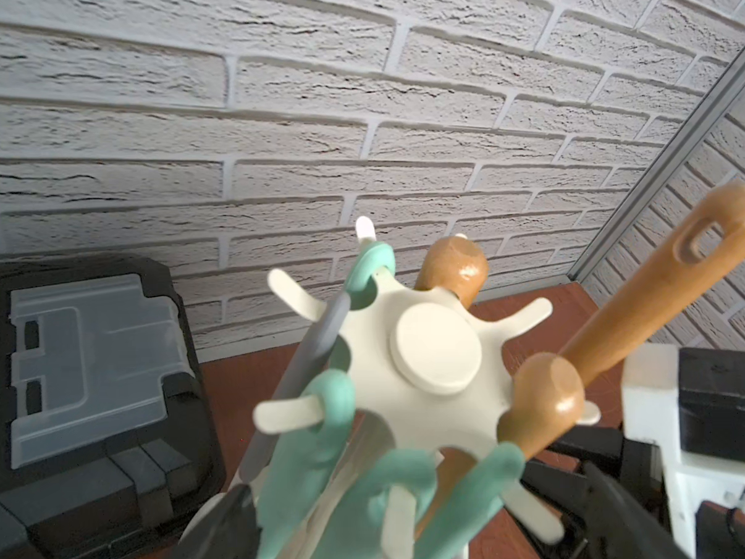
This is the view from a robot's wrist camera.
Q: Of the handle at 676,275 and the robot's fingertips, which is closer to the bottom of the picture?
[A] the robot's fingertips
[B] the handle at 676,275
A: A
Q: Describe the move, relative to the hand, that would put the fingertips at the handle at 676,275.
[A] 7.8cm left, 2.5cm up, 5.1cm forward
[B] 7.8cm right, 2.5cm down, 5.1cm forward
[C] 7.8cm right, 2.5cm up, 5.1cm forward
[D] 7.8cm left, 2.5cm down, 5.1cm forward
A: C
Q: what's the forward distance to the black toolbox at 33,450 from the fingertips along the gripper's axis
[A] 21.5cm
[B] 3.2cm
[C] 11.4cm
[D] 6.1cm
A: C
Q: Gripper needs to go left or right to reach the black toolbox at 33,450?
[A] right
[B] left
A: B
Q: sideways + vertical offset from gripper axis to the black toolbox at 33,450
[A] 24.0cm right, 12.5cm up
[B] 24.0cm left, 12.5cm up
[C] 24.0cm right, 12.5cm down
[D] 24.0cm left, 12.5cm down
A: D
